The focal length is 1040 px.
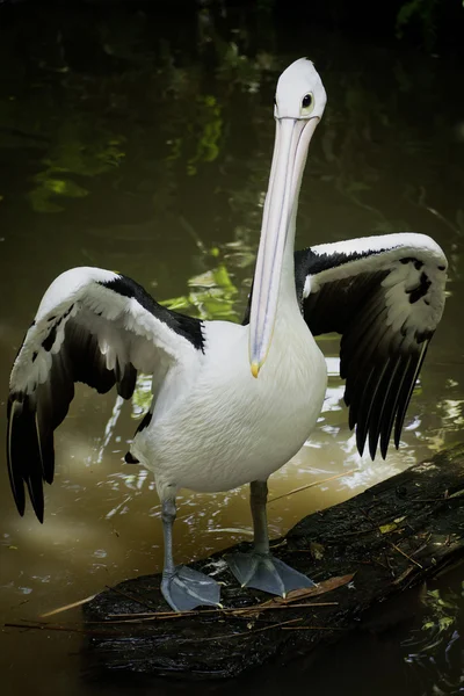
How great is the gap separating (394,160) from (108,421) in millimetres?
4246

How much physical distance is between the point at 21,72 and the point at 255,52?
9.21 feet

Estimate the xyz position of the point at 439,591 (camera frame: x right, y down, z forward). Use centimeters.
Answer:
(76, 89, 380)

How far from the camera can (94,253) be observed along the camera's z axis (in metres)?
6.50

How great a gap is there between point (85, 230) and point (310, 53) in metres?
5.90

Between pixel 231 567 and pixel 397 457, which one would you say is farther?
pixel 397 457

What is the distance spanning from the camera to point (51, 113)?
934cm

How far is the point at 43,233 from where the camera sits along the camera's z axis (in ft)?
22.2

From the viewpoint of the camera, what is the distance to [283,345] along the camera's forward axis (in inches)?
127

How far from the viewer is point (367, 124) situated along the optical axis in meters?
9.19

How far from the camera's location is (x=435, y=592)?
149 inches

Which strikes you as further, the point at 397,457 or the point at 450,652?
the point at 397,457

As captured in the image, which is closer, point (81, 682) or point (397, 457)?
point (81, 682)

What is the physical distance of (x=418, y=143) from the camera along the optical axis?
8664mm

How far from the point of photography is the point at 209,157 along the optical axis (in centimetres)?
826

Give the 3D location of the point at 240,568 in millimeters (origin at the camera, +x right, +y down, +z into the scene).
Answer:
(30, 770, 3611)

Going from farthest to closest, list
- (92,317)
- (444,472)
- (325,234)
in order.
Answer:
(325,234) > (444,472) > (92,317)

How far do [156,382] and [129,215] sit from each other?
375cm

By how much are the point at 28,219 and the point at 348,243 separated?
12.6 feet

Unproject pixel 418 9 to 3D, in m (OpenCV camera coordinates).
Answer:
(2.16, -3.93, 12.03)

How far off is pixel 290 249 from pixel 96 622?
1.35 meters

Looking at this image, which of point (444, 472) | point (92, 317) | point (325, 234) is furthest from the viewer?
point (325, 234)

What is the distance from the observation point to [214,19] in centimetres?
1392
